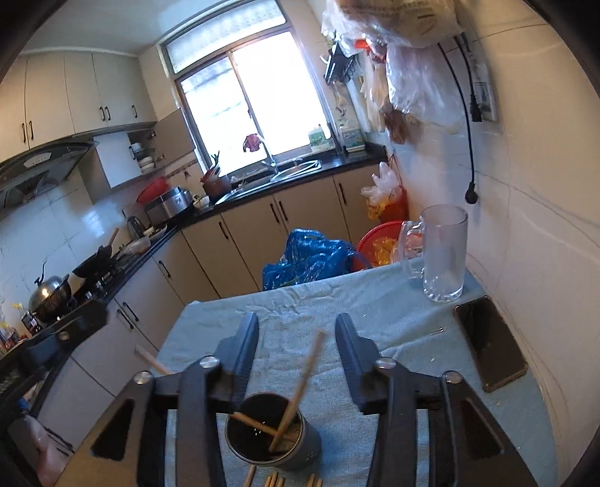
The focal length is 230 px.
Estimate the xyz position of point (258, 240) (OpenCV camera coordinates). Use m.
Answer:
(-0.243, -0.122, 1.498)

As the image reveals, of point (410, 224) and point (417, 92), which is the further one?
point (417, 92)

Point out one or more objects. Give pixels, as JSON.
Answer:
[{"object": "glass mug", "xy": [443, 255]}, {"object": "black phone", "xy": [489, 343]}]

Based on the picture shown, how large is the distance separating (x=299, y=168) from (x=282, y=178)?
0.180 m

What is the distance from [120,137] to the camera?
1190mm

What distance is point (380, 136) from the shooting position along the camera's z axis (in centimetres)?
112.9

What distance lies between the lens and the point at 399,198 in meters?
1.028

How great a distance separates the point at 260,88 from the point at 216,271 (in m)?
1.551

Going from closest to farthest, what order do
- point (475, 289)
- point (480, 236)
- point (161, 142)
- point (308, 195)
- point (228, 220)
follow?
point (475, 289), point (480, 236), point (308, 195), point (228, 220), point (161, 142)

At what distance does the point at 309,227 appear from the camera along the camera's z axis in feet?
4.691

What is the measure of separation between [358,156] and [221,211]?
947mm

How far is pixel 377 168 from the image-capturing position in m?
1.198

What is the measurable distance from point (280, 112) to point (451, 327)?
190.3 centimetres

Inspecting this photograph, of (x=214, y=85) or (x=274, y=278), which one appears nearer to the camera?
(x=274, y=278)

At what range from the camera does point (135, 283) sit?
3.356 ft

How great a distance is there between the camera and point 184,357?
0.430 m

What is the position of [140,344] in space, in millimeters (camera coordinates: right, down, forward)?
(-810, 445, 943)

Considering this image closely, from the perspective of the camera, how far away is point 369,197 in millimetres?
1103
